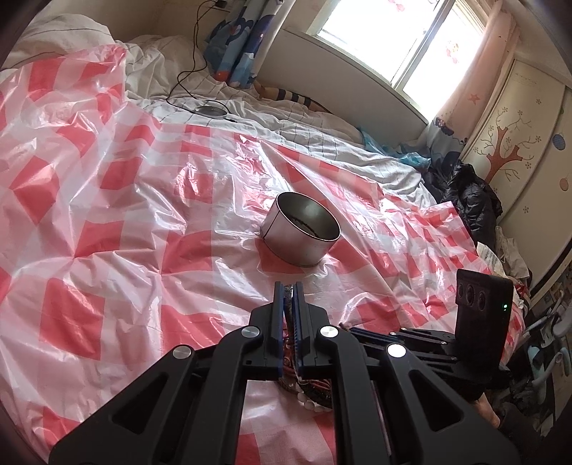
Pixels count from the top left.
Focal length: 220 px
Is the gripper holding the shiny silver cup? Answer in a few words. No, it isn't holding it.
If I drew a straight line from the red-and-white checked plastic sheet located at [108, 215] to the point at [171, 342], how long would it be, in centimeters? Answer in JSON. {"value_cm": 16.3}
Estimate how far from the lens the point at [227, 357] is. In centimeters, please. Answer in JSON. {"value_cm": 6.2}
Tell me the distance from the camera to the point at [313, 47]. In centimeters, please. Answer in JSON. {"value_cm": 81.1}
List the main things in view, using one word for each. cup, sheet, window, curtain, cable, gripper
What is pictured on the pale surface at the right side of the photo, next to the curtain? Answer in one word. tree
For this image, determine the depth of the point at [223, 267]. In centimeters, please. Answer in JSON. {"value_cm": 22.4}
